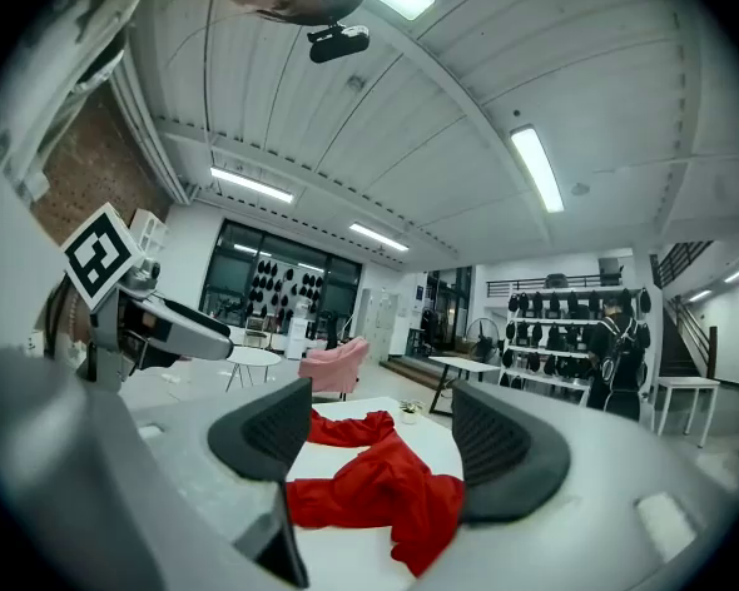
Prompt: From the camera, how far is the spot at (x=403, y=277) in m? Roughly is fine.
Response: 5.6

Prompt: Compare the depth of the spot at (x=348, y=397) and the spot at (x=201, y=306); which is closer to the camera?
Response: spot at (x=348, y=397)

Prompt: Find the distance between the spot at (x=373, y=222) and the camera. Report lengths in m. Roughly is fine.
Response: 3.4

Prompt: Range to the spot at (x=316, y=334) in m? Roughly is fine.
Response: 4.5

